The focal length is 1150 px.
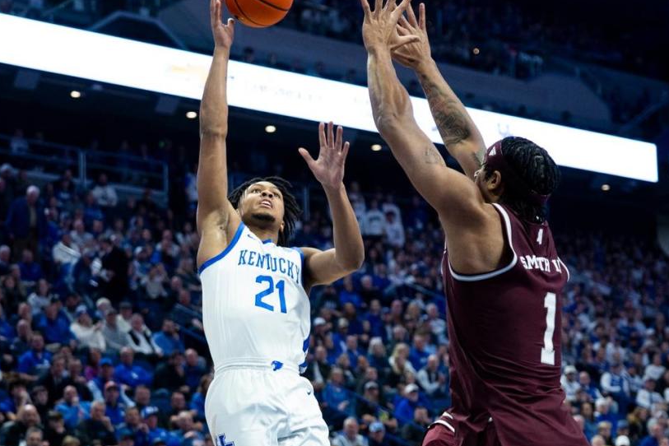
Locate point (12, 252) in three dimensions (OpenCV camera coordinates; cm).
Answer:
(-440, 40, 1574)

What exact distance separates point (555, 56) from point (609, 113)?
6.47 feet

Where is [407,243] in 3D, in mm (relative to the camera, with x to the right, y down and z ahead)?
(1388, 397, 21841)

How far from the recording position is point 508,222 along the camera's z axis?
423cm

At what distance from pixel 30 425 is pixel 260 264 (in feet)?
20.9

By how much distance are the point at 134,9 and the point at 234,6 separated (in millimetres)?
12641

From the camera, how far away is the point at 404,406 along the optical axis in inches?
597

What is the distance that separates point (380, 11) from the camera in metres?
4.82

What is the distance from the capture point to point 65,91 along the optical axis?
20157 mm

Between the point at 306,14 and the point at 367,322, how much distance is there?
8016 mm

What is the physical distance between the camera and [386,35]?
4.76 m

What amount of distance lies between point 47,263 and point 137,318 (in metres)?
1.98

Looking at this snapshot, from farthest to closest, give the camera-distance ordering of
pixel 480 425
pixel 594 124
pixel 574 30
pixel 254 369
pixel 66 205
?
1. pixel 574 30
2. pixel 594 124
3. pixel 66 205
4. pixel 254 369
5. pixel 480 425

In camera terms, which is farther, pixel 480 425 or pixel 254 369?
pixel 254 369

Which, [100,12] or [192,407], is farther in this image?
[100,12]

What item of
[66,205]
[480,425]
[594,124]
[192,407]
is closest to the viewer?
[480,425]

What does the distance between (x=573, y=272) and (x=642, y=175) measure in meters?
2.77

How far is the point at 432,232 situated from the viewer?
22840mm

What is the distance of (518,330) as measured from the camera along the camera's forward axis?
424cm

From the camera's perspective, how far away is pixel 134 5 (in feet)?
62.5

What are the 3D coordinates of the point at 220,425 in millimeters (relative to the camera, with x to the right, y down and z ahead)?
(-531, 942, 5362)

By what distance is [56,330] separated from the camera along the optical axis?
1362 centimetres

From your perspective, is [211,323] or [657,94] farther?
[657,94]
